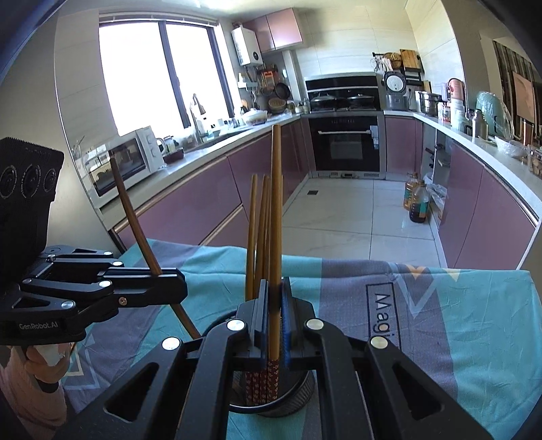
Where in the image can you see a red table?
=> no red table in view
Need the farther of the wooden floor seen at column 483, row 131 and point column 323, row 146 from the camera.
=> wooden floor not visible
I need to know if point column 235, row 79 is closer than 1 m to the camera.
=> nope
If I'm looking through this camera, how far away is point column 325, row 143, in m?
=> 2.1 m
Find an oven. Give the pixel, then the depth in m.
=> column 346, row 141, 2.0 m
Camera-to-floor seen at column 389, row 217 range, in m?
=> 1.5 m
